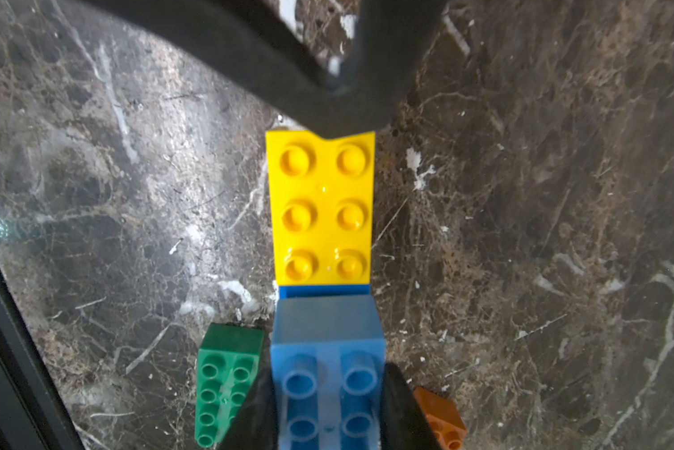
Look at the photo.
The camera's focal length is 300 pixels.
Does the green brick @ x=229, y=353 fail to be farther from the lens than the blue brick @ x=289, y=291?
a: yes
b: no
b
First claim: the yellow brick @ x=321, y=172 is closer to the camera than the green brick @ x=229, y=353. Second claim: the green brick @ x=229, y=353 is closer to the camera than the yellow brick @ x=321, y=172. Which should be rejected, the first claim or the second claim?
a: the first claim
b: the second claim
b
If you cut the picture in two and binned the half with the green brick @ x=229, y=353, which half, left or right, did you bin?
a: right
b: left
b
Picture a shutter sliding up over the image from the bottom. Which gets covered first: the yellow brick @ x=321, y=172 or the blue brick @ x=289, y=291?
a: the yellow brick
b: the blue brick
b
